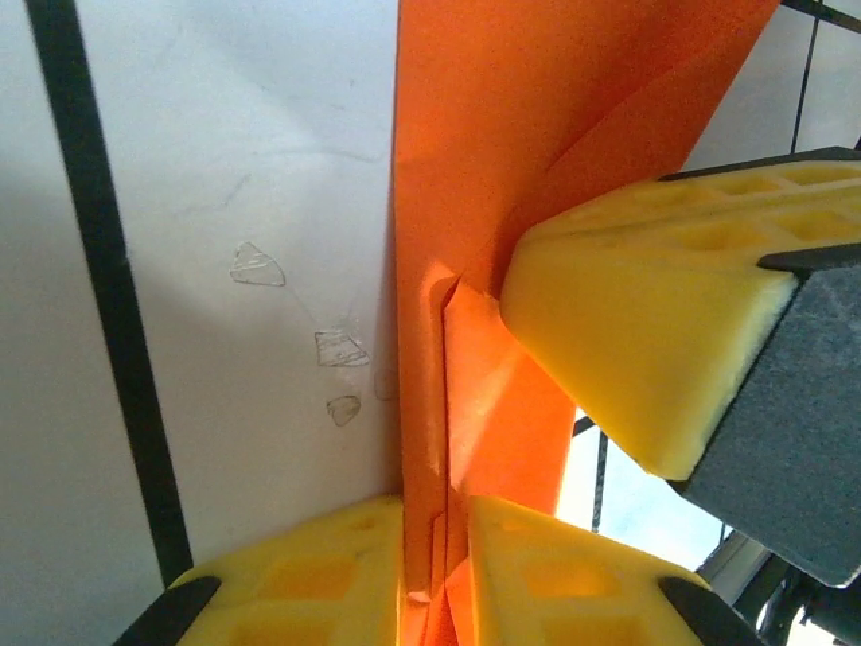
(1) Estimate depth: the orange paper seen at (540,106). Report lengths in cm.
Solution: 8.9
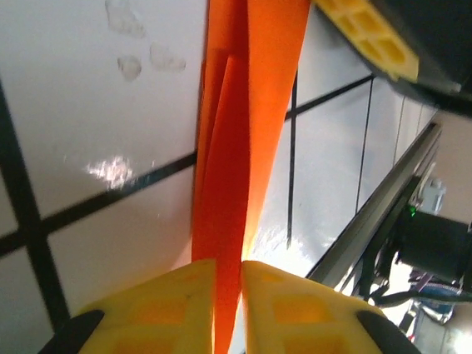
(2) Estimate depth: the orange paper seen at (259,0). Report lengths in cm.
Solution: 9.5
